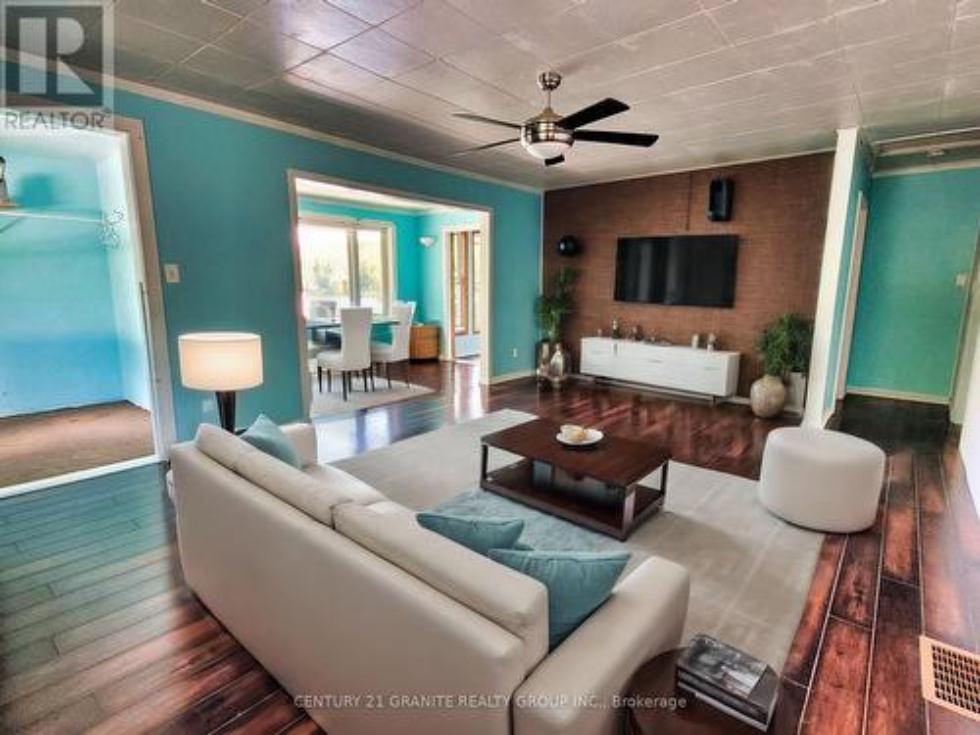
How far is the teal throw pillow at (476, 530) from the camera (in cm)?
132.5
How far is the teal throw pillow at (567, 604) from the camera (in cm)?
118.8
